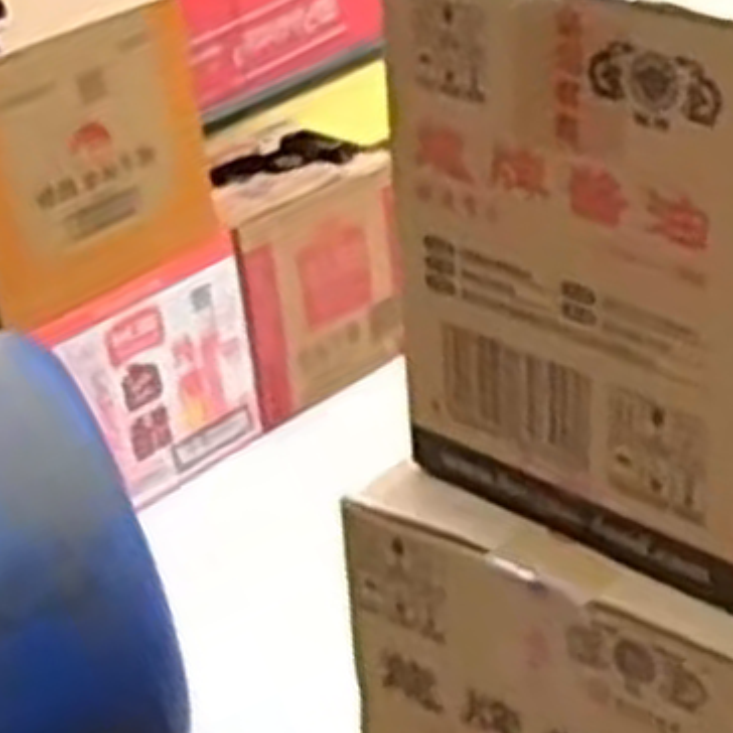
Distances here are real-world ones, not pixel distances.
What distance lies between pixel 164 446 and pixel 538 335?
1123 millimetres

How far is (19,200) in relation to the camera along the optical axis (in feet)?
4.72

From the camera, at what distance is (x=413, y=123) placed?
595 millimetres

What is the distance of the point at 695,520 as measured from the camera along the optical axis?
56.2 cm

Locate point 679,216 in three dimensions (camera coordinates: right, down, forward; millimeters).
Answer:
(106, -51, 519)

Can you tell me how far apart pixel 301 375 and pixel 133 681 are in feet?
2.49

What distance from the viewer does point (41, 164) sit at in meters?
1.45

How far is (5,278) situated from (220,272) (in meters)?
0.27

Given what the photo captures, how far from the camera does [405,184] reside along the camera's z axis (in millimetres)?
613

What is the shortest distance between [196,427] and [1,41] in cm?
49.2

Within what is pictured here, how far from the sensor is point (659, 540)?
58.4cm

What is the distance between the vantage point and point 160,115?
1513 mm

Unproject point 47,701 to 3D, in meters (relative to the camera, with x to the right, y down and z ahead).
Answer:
(-0.205, 0.216, 0.999)

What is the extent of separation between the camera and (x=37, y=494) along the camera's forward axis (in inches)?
38.34

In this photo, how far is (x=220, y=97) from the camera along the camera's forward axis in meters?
1.91

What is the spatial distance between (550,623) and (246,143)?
1363mm

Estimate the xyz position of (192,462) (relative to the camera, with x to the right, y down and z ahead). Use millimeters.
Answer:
(-190, 105, 1703)

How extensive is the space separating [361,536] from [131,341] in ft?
3.19
